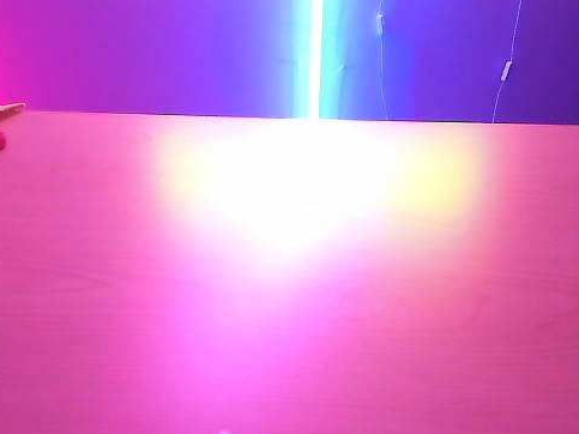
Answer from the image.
[request] Point (308, 26) — depth? Tell me briefly.
[reply] Estimated at 1.85 metres.
[request] Answer this for the image: point (74, 303) closer to the camera than point (162, 113)? True or false?
[reply] True
[request] For this image, is point (60, 319) less than 0.7 metres away from the camera? True or false?
[reply] True
